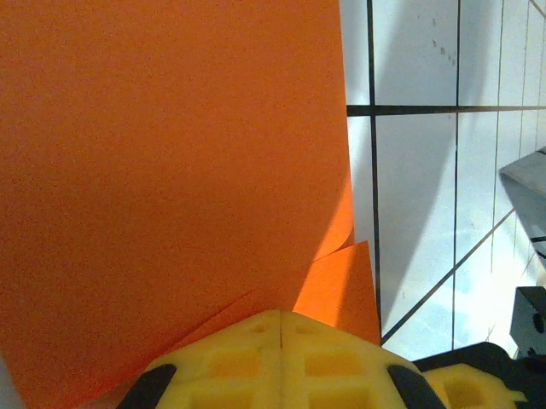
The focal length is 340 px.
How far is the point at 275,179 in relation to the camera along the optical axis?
9.3 centimetres

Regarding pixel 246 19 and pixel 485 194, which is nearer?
pixel 246 19

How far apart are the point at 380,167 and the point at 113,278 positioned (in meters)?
0.107

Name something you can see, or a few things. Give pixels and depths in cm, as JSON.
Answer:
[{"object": "paper", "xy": [171, 170], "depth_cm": 7.1}]

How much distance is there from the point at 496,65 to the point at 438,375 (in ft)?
0.798

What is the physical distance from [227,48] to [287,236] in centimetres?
5.1

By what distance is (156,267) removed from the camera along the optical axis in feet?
0.231

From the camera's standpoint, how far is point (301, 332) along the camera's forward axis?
7.9 centimetres

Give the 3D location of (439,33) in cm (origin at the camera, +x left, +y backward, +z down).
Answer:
(-8.5, -16.9, -8.7)

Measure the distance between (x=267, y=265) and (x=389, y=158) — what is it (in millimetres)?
79

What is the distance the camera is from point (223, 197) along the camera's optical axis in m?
0.081

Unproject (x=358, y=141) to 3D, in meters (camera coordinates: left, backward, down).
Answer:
(-0.032, -0.123, -0.024)

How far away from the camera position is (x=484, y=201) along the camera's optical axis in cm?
25.5

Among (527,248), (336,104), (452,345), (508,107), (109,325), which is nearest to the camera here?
(109,325)

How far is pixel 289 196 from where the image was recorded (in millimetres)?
97

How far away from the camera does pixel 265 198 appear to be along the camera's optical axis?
3.56 inches

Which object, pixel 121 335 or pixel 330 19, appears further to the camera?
pixel 330 19

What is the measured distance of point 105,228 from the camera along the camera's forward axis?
2.47 inches
